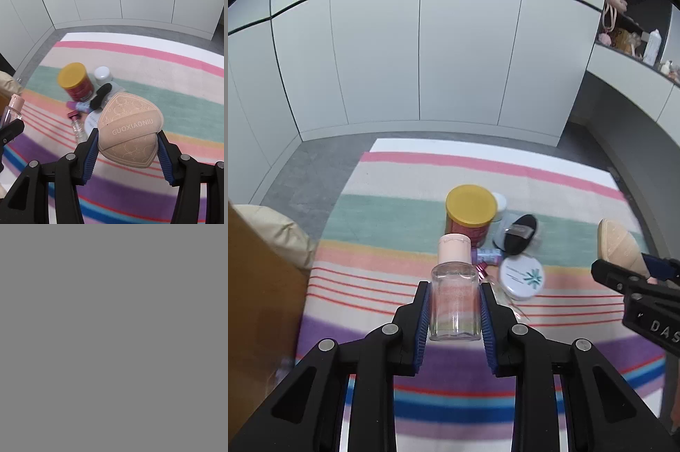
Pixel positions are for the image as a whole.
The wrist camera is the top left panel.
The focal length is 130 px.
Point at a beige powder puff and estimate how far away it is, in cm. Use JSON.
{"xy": [129, 132], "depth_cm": 10.3}
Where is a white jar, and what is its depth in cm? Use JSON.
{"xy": [103, 75], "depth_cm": 24.9}
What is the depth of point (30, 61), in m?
1.051
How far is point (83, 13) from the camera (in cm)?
106.7
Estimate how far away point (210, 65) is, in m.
0.276
